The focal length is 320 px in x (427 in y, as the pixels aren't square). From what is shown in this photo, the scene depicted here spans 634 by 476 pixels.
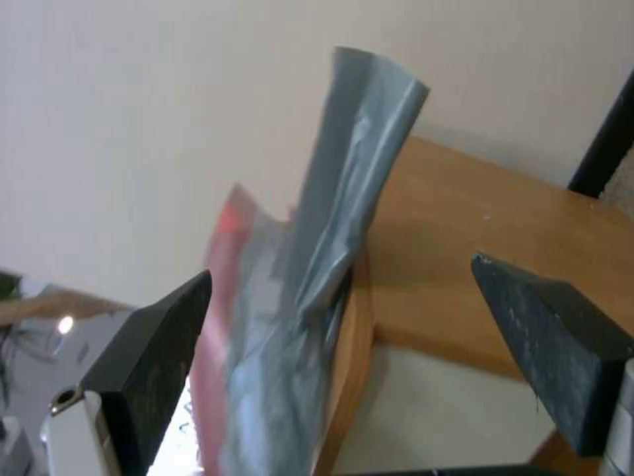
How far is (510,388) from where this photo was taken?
0.23 meters

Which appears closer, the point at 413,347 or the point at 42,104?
the point at 413,347

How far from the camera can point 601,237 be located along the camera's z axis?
41.3cm

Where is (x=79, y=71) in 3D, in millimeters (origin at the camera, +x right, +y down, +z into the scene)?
(-366, -191, 485)

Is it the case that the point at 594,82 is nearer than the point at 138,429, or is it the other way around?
the point at 138,429

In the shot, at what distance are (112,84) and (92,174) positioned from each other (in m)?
0.13

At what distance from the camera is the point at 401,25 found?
46.0 centimetres

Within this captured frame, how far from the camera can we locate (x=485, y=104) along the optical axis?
19.86 inches

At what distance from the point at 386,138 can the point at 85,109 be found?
0.54 m

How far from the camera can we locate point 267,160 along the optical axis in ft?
1.77

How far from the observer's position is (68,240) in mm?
602

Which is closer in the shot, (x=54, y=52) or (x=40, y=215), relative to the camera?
(x=54, y=52)

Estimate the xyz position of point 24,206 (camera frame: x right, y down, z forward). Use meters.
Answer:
(-0.531, -0.043, 0.572)

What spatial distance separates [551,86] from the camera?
495 millimetres

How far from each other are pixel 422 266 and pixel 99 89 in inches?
20.49

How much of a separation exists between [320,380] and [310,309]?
3.8cm

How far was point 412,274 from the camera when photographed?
0.26 meters

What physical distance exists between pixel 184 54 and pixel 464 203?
1.386 ft

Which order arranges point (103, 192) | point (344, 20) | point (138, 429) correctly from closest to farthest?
point (138, 429), point (344, 20), point (103, 192)

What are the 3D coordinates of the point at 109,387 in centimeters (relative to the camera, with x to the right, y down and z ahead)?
(-4.7, 2.5, 7.1)

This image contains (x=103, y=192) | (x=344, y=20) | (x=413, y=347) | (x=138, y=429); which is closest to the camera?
(x=138, y=429)

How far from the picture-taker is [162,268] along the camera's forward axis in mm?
628

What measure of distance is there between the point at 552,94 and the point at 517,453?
43.6 cm
